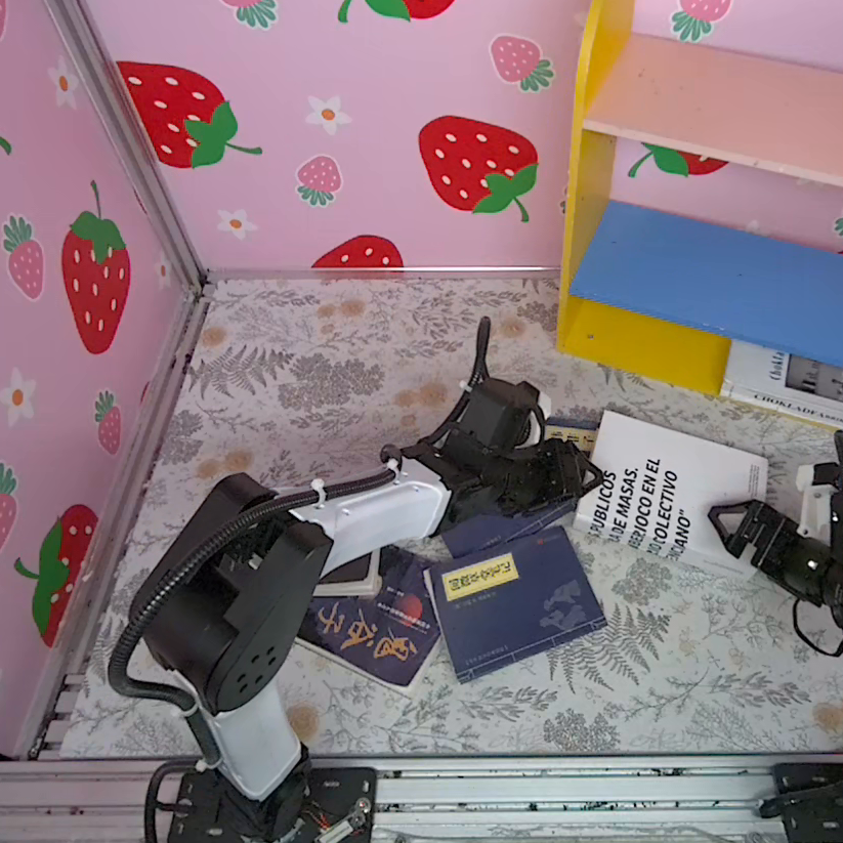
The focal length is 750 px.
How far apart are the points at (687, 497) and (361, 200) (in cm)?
66.6
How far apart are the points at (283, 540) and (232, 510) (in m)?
0.050
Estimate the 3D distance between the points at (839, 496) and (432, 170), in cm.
72.4
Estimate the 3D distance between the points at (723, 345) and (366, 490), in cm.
68.7
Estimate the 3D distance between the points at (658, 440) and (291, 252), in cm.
68.7
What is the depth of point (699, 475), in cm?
94.8
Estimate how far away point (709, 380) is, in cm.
109.5
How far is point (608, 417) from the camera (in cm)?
98.3
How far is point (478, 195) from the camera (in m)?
1.167
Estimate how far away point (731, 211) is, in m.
1.195
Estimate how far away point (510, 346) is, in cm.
114.9
